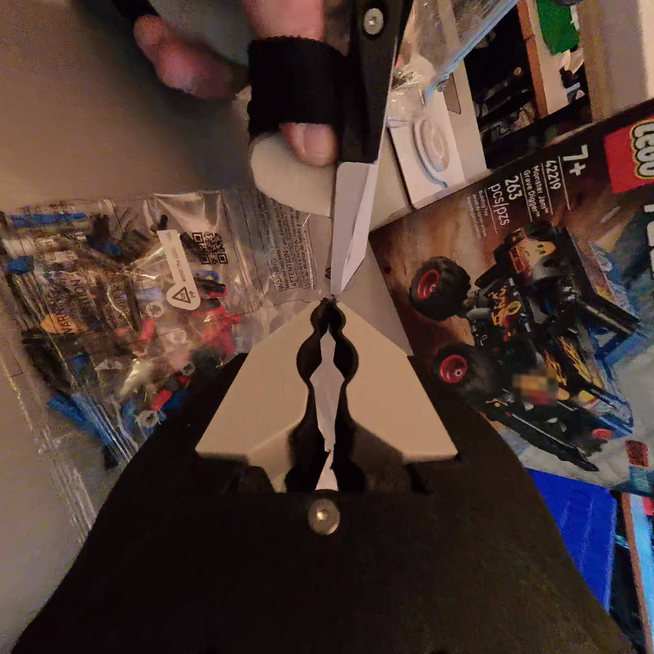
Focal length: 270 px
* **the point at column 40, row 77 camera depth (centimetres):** 12
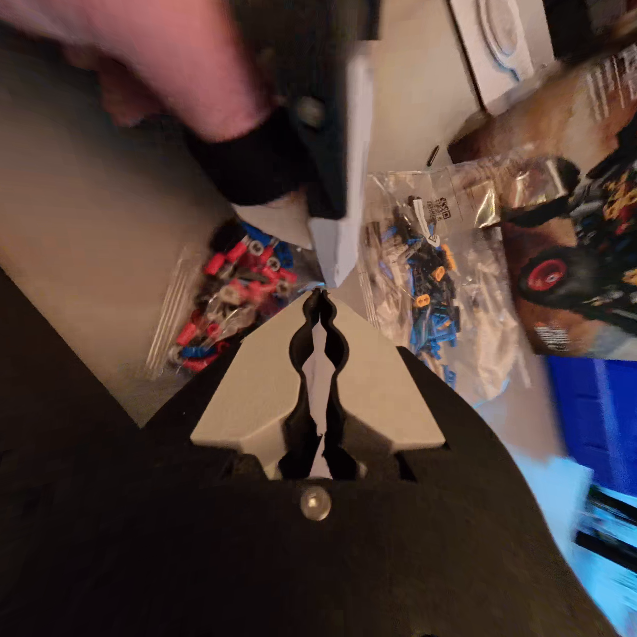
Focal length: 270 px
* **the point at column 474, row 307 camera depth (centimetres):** 25
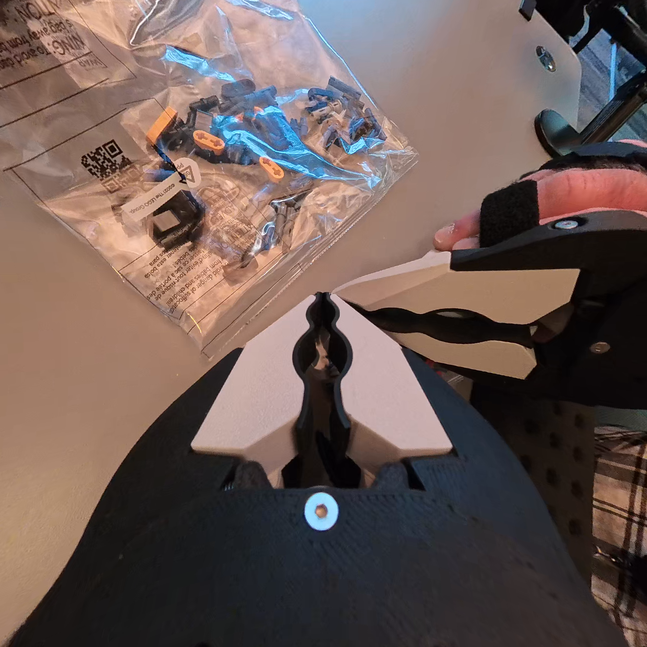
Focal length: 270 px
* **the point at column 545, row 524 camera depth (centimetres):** 5
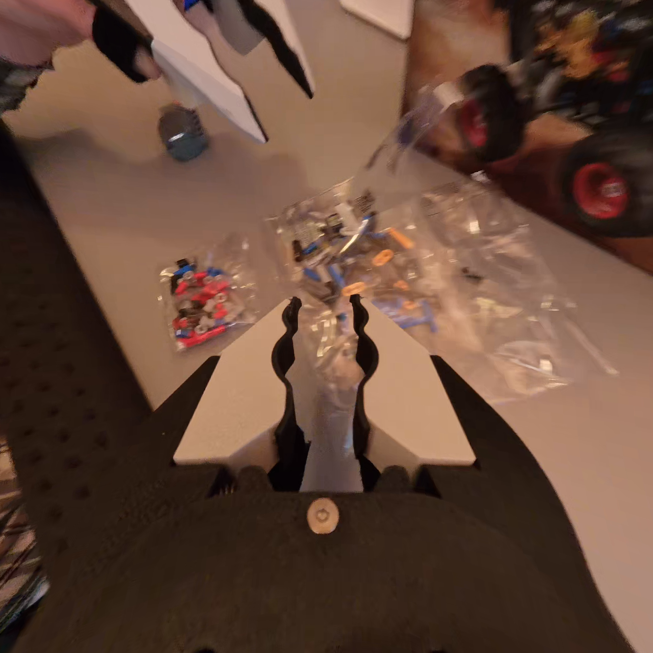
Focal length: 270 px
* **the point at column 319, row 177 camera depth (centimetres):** 24
